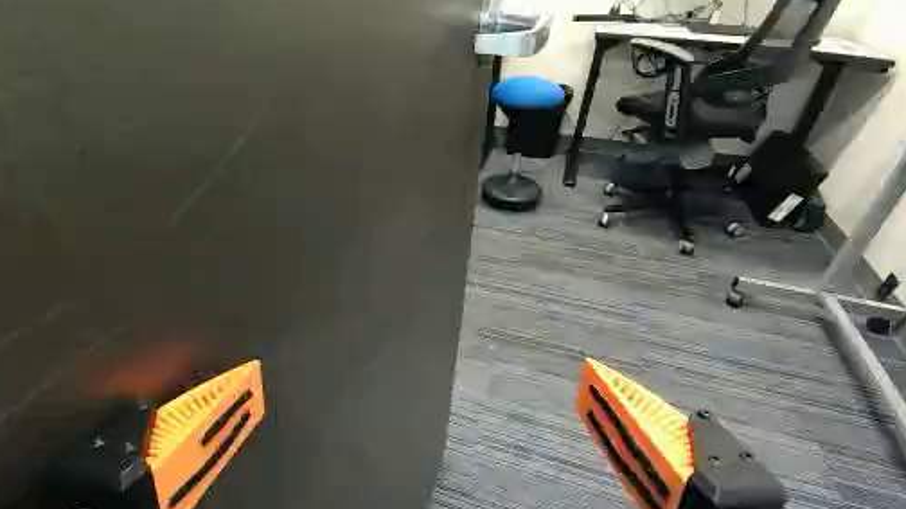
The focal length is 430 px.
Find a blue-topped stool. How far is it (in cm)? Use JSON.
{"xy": [532, 103], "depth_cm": 184.7}
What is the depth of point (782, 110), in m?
2.295
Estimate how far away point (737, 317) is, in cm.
155.3
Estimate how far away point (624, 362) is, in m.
1.377
